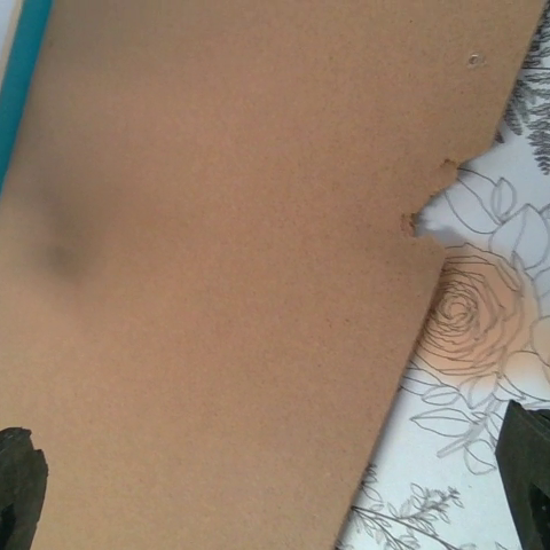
lateral offset of the brown backing board located at [210, 275] from the gripper fingers? Roughly is fine. -> 3cm left
How much approach distance remains between the fingertips and the brown backing board located at [210, 275]? Roughly is fine. -> 12cm
